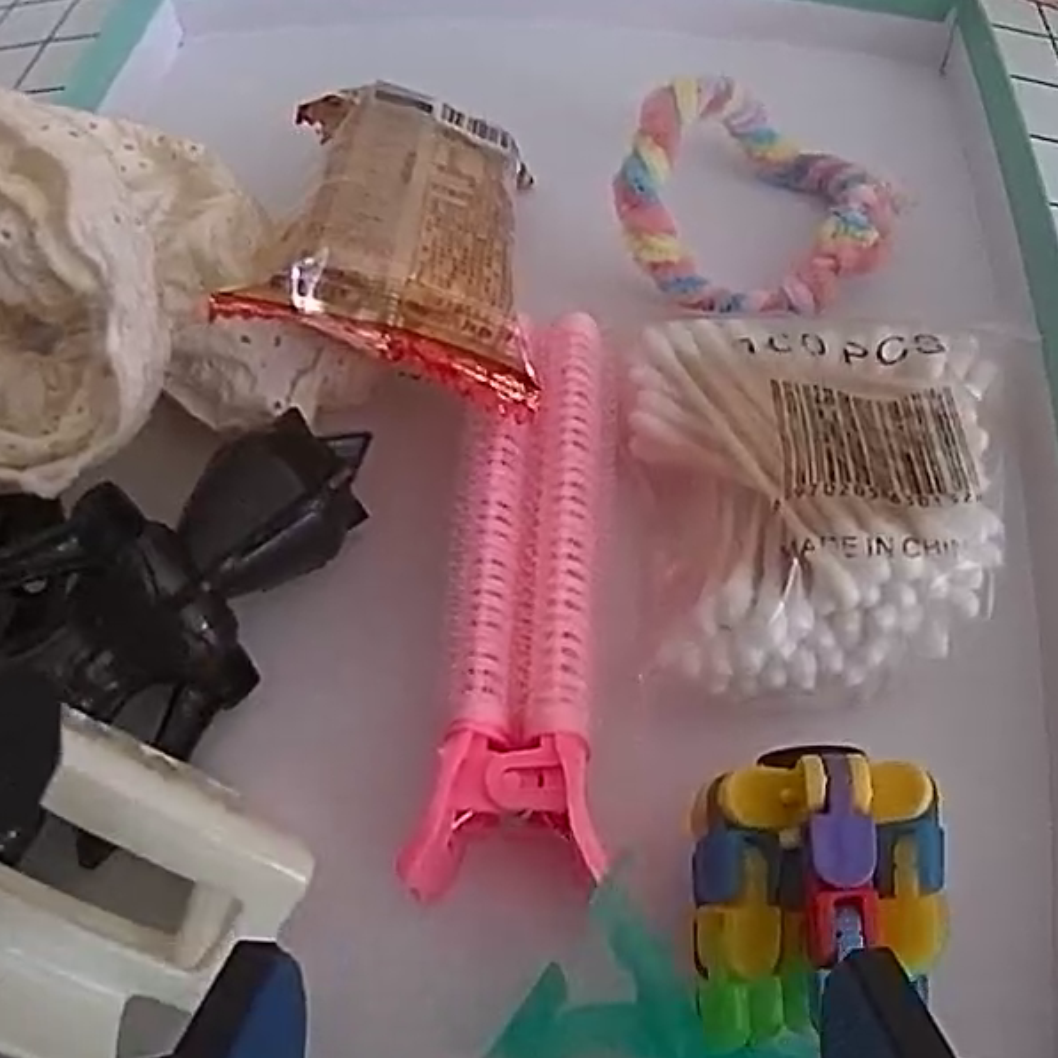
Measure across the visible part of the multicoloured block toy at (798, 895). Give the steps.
Real span ≈ 3.4 cm
Edge pixels: (695, 901), (942, 888)
Span in pixels = √((942 − 695)² + (901 − 888)²) = 247 px
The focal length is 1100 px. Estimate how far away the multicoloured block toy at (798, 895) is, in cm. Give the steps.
Depth = focal length × real span ÷ span in pixels = 1100 × 3.4 ÷ 247 = 15.1 cm
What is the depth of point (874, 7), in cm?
24.5
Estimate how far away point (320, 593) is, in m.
0.195
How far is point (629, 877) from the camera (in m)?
0.173
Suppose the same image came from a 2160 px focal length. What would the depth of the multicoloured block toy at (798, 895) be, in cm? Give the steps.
Depth = focal length × real span ÷ span in pixels = 2160 × 3.4 ÷ 247 = 29.7 cm
